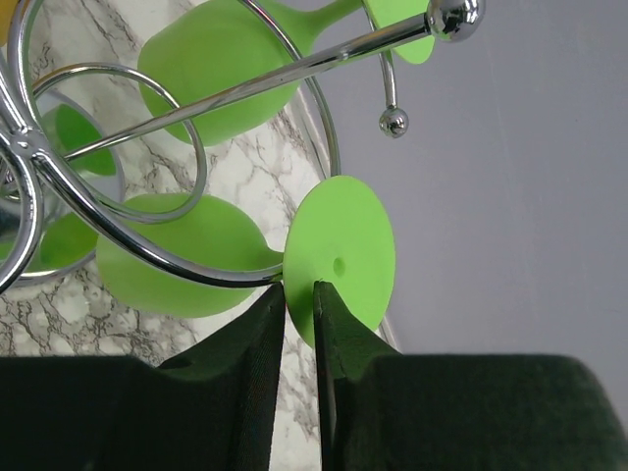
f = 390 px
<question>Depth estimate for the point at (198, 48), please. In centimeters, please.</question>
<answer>Maybe 20.8 cm.</answer>
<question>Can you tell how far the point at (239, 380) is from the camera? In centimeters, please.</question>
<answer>Roughly 6.3 cm from the viewpoint.</answer>
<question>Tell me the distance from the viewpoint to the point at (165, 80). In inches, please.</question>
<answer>That's 8.8 in.</answer>
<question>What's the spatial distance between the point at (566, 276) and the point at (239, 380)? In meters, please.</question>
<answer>Around 0.538 m.</answer>
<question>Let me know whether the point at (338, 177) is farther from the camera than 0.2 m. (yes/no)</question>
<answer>No.</answer>
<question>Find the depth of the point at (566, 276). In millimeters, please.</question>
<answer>The point at (566, 276) sits about 487 mm away.</answer>
